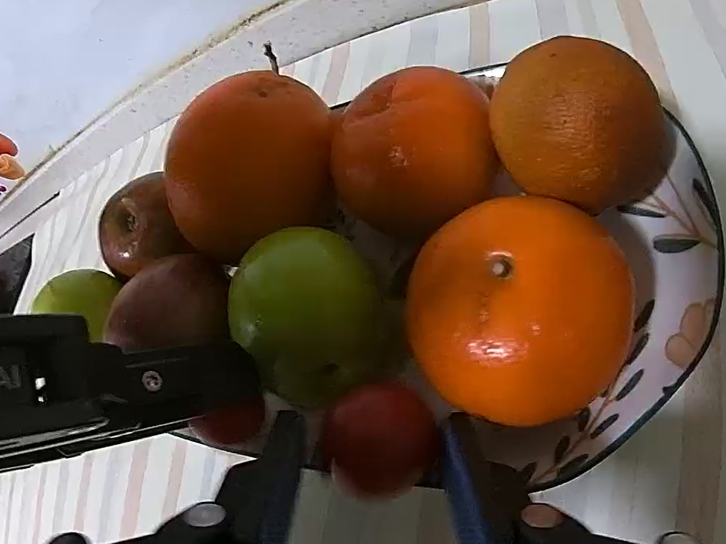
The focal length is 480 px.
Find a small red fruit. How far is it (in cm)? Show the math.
Location: (379, 435)
Endpoints: (340, 398), (419, 477)
Size in the image = sqrt((419 - 340)**2 + (477 - 398)**2) = 112 px
Real size ~ 2.9 cm
Depth = focal length * real size / size in the image = 480 * 2.9 / 112 = 12.4 cm
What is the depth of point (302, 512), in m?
0.174
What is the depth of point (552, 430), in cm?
12.3
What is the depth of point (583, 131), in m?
0.107
